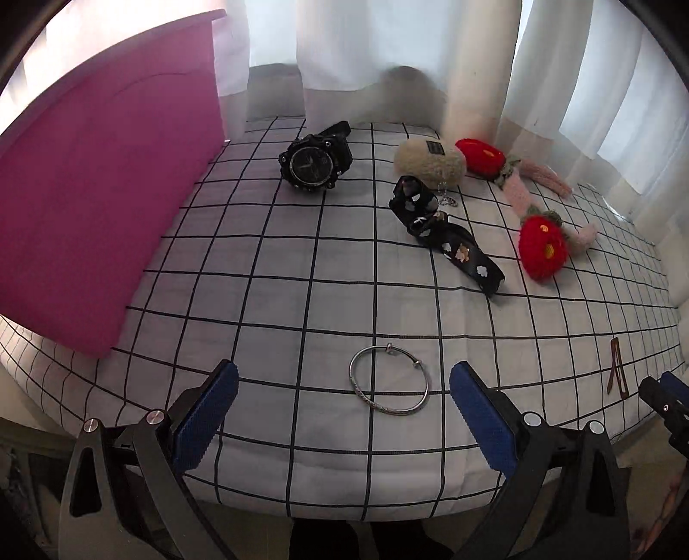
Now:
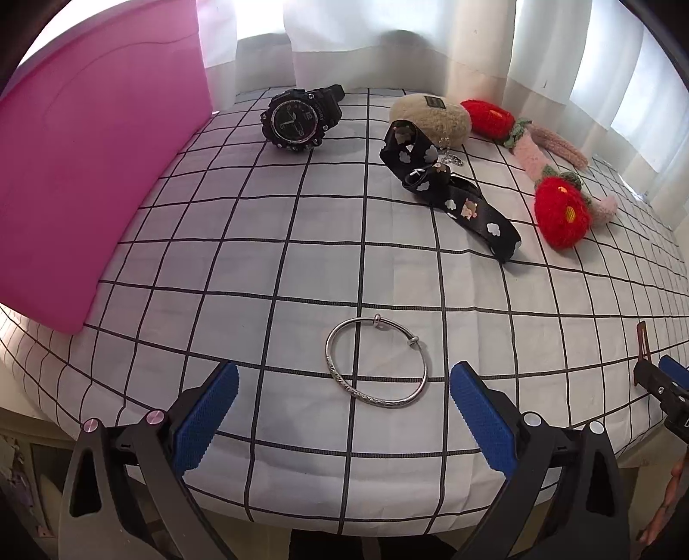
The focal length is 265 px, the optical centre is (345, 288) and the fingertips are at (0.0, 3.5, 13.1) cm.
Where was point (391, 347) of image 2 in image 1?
[400, 369]
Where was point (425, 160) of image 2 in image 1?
[427, 209]
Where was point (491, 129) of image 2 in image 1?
[484, 168]
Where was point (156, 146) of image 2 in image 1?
[175, 177]
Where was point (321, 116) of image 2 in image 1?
[336, 162]
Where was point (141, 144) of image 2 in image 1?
[163, 176]
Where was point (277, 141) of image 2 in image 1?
[294, 182]
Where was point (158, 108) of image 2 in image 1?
[177, 140]
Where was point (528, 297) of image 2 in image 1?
[510, 324]
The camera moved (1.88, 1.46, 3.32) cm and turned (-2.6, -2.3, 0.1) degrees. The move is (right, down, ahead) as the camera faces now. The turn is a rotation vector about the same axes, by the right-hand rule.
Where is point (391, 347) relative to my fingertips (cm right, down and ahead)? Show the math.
Same point in image 1: (400, 369)
Lens distortion: small
Without the rotation = (400, 369) rotated by (2.6, 2.3, -0.1) degrees = (411, 357)
Disparity in x = 411 - 391 = 20 px
Pixels from centre = 411 - 345 = 66 px
Depth = (focal length * move right - pixels from centre * move ahead) / disparity = (265 * 1.88 - 66 * 3.32) / 20 = (498.2 - 219.12) / 20 = 279.08 / 20 = 14.0 cm
Right of the camera = (x - centre x) * depth / focal length = (391 - 345) * 14.0 / 265 = 2.4 cm
Down from the camera = (y - centre y) * depth / focal length = (347 - 288) * 14.0 / 265 = 3.1 cm
Offset = (right, down, depth) - fingertips = (2.4, 3.1, 14.0) - (0.0, 3.5, 13.1) = (2.4, -0.4, 0.9) cm
Between the fingers? maybe
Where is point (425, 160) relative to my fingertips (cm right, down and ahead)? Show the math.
Same point in image 1: (427, 209)
Lens distortion: too large to triangulate
Depth by eye ~ 15.7 cm
Right of the camera ~ 5.4 cm
Down from the camera ~ -8.6 cm
Offset = (right, down, depth) - fingertips = (5.4, -8.6, 15.7) - (0.0, 3.5, 13.1) = (5.4, -12.1, 2.6) cm
Between the fingers? no
